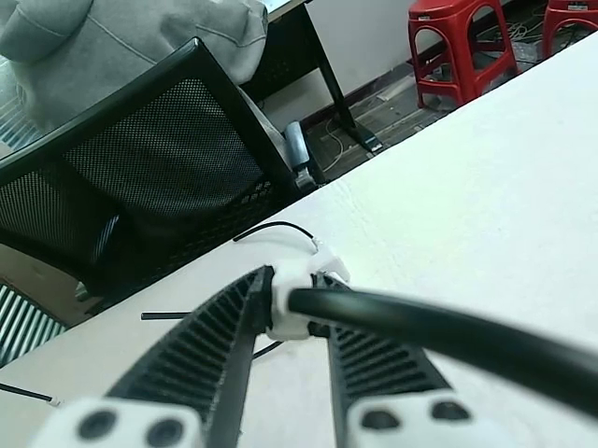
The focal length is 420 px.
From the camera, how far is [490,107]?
490 mm

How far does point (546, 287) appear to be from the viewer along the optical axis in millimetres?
297

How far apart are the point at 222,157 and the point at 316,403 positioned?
1.744 ft

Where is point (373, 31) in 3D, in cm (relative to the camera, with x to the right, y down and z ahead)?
(34.8, -100.7, 220.3)

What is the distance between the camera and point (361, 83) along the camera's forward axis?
2.329m

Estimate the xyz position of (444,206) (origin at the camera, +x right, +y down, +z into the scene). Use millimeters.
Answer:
(131, -17, 400)

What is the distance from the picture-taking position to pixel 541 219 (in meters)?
0.342

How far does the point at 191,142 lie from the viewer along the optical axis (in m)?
0.702

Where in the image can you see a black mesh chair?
[160,178]

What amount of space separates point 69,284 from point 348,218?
88.7 cm

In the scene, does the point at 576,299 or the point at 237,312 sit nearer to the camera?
the point at 237,312

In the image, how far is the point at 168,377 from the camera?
0.089 metres

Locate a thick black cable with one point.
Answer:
[448, 327]

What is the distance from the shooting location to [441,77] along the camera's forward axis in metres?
2.084

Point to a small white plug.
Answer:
[290, 316]

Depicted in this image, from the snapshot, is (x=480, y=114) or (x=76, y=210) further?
(x=76, y=210)

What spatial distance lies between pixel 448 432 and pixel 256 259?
39.9cm

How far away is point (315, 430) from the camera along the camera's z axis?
0.288 metres

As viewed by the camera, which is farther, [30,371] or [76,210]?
[76,210]

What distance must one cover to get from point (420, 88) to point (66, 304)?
1702 mm
